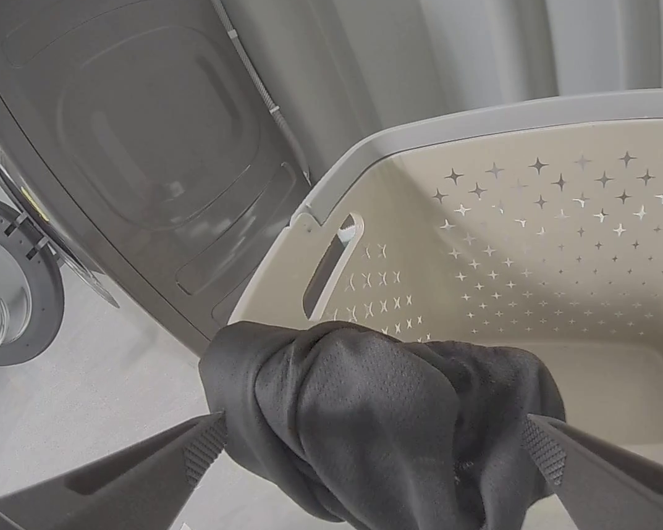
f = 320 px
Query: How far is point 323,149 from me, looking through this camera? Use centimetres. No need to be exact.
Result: 70 cm
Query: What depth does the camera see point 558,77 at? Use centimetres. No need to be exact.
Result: 42 cm
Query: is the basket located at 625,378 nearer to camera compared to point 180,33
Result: Yes
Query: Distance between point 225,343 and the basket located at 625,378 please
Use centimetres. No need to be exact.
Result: 49 cm
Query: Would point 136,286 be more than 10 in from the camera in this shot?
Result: Yes
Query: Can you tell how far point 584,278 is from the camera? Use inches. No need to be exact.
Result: 12 in
